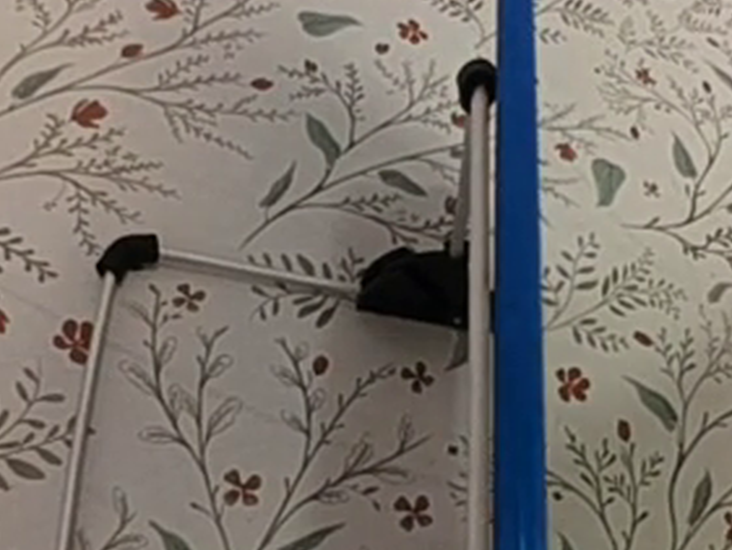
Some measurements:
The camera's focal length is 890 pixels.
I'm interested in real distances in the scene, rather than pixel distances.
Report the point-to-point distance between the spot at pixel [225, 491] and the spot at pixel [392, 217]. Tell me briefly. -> About 141 millimetres apart.
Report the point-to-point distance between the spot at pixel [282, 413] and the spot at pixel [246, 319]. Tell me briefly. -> About 39 millimetres apart.
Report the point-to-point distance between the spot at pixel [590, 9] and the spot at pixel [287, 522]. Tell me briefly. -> About 358 millimetres apart.
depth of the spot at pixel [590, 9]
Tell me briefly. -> Depth: 504 millimetres.
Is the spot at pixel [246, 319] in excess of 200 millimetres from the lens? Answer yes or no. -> Yes
